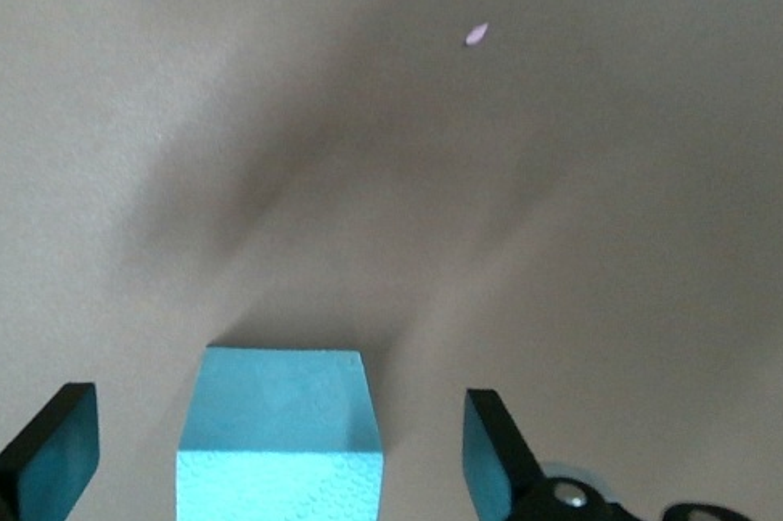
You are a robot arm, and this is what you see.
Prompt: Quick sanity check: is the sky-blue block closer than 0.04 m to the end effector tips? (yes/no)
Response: Yes

